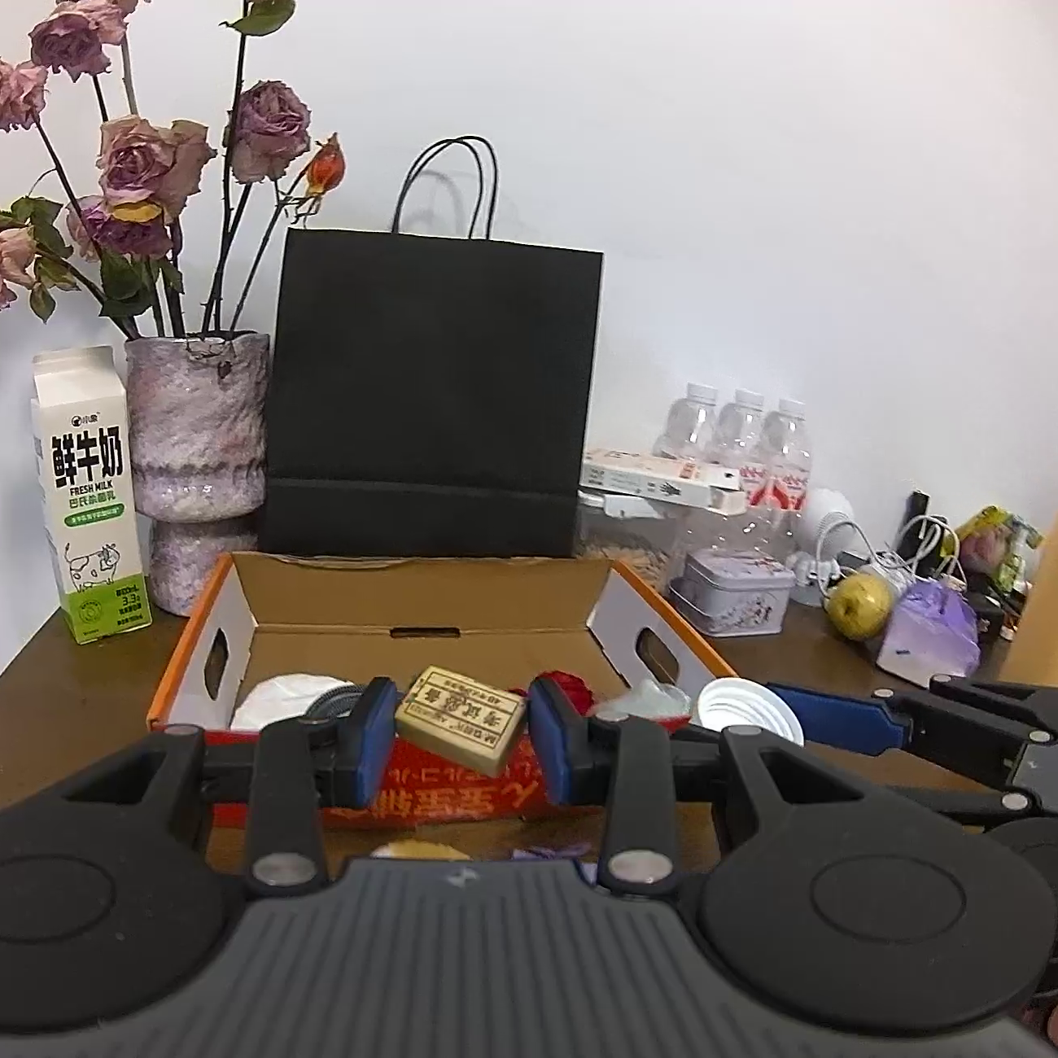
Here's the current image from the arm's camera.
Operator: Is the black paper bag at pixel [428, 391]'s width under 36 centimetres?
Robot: Yes
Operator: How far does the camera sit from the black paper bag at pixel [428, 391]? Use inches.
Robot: 17.9 inches
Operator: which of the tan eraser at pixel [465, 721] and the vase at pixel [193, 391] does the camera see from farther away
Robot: The vase
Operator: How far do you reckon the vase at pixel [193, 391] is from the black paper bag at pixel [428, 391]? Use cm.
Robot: 18.0 centimetres
